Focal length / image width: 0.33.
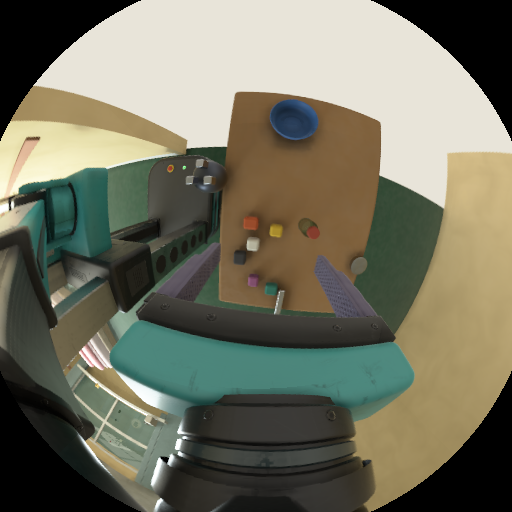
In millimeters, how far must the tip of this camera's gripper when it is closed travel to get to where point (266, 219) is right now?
208

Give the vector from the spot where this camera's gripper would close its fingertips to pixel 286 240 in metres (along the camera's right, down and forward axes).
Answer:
(0.059, -0.041, 0.202)

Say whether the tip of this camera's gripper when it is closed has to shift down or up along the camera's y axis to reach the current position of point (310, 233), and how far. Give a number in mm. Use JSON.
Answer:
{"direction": "up", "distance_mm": 45}

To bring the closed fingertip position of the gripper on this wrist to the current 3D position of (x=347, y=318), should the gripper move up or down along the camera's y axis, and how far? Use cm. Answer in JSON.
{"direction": "down", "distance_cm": 3.0}

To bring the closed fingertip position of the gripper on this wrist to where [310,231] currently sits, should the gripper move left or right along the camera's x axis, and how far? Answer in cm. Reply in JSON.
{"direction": "right", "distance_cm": 8.8}

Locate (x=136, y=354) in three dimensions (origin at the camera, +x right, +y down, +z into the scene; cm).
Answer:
(-4.2, 3.5, 4.2)

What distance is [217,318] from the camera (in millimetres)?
70

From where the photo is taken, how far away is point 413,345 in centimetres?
112.8

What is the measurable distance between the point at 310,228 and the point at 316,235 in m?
0.02

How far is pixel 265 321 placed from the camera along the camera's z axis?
7.2 cm

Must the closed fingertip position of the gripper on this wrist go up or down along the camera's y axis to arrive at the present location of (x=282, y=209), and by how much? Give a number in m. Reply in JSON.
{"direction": "up", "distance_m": 0.112}

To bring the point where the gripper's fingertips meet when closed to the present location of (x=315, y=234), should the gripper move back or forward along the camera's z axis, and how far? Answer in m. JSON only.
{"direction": "forward", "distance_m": 0.101}

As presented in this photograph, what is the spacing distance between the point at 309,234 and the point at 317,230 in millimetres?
18

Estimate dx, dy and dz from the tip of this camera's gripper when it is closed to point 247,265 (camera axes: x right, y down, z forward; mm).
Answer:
(-38, 22, 235)

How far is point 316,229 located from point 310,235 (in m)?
0.02

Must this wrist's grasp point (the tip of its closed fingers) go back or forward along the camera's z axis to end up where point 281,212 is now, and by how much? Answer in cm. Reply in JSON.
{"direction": "forward", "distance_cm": 17.9}

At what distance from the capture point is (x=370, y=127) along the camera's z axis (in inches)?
10.89

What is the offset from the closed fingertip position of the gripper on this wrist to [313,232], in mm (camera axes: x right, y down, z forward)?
(94, -47, 100)

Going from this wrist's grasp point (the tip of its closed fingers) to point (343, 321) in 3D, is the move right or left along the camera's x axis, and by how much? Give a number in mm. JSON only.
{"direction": "right", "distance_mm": 28}

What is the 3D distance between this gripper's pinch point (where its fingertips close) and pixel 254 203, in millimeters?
218
